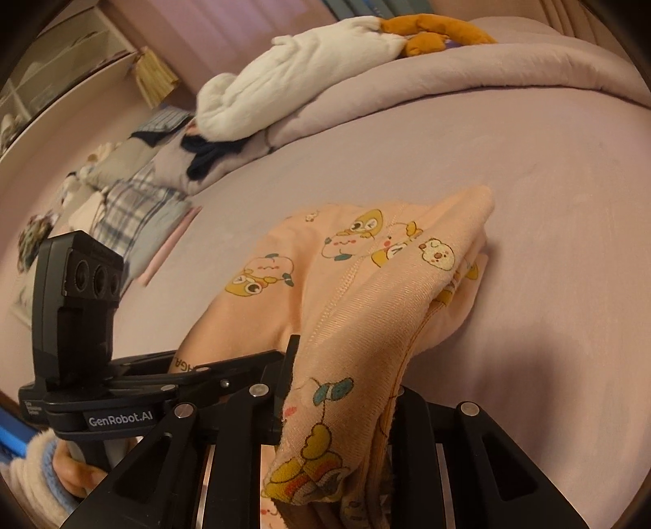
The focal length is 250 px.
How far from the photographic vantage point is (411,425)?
2.53 inches

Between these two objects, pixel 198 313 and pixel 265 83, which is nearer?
pixel 198 313

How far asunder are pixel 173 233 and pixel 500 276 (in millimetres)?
655

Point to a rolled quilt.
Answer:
(447,77)

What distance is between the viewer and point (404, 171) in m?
0.232

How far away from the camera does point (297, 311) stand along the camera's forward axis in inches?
5.96

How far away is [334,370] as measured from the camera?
0.073 meters

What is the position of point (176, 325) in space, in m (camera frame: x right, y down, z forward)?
(-0.208, 0.064, 0.304)

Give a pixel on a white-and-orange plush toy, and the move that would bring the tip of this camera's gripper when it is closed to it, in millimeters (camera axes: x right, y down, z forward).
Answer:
[317,69], offset (-15, -463, 249)

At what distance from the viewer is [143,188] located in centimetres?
78.3

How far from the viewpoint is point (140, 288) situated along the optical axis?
1.762 ft

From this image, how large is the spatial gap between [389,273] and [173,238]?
616 millimetres

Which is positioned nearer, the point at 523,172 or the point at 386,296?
the point at 386,296

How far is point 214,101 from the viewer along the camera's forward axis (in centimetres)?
44.3

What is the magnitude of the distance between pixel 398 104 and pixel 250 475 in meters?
0.512

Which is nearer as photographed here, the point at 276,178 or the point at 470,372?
the point at 470,372

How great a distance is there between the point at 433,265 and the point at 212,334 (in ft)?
0.406

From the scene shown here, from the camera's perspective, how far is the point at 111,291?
13.8 cm

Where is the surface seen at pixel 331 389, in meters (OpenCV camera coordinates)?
(0.002, 0.033, 0.070)
